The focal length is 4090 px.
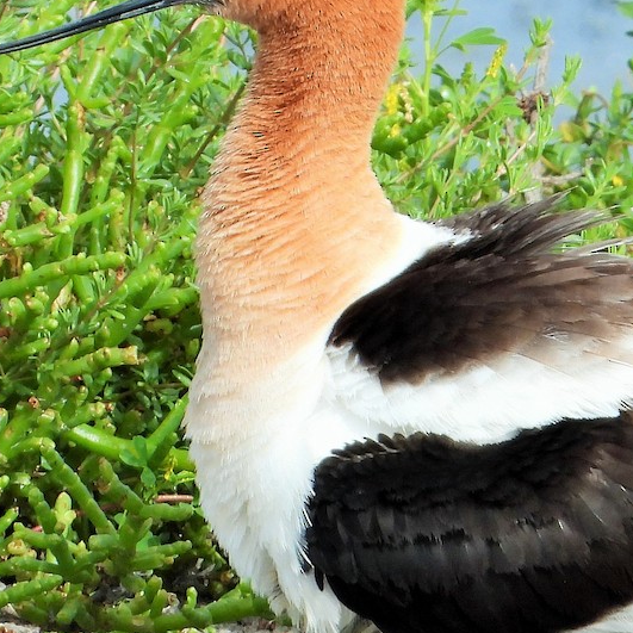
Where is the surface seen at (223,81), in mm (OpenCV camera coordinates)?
(-251, -635, 11054)

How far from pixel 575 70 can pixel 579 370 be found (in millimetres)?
3330

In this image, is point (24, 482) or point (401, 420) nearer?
point (401, 420)

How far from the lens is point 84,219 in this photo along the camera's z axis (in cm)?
911

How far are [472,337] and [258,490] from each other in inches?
21.0

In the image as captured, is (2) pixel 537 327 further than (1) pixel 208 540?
No

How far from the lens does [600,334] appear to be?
26.6 feet

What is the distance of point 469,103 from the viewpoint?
11.1 metres

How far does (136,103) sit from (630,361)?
236 centimetres

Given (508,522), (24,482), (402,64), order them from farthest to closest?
(402,64) > (24,482) > (508,522)

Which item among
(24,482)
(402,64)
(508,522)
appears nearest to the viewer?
(508,522)

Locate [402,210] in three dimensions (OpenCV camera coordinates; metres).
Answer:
(0.23, -0.28, 10.86)

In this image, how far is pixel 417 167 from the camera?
36.8 feet

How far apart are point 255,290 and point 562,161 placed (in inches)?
177

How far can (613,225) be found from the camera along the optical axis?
11.7 m

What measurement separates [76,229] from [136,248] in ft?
0.50

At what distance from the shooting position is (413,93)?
11.6m

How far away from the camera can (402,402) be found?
7984 millimetres

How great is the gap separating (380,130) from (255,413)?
260 centimetres

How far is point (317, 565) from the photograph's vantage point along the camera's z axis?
8.11 m

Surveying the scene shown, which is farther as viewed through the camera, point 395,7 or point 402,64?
point 402,64

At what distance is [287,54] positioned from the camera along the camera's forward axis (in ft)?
29.7

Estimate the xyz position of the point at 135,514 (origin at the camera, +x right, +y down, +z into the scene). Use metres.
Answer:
(-0.40, 0.44, 9.13)
